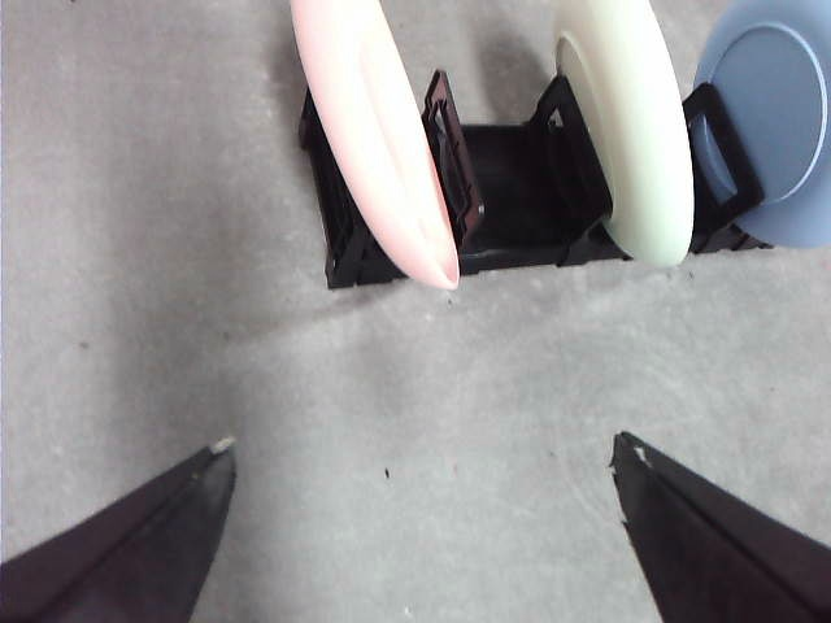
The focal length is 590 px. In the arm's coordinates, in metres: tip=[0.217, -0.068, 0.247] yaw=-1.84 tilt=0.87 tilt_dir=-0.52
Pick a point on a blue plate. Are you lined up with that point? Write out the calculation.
Blue plate: at (766, 61)
Where the gripper would land, going straight down: (310, 556)
Gap right in the image ~ 0.270 m
Gap up in the image ~ 0.308 m
Image right, in the arm's axes = (cos(yaw), sin(yaw)) = (cos(-1.84), sin(-1.84)) = (-0.266, -0.964)
Image up, in the arm's axes = (-sin(yaw), cos(yaw)) = (0.964, -0.266)
Move = gap right * image right + gap up * image up = 0.270 * (-0.266, -0.964) + 0.308 * (0.964, -0.266) = (0.225, -0.342) m
Goal = tip + move = (0.217, -0.068) + (0.225, -0.342) = (0.442, -0.410) m
Length of the move = sqrt(0.225**2 + (-0.342)**2) = 0.409 m
Lined up (within 0.02 m)? 0.409 >= 0.02, so no
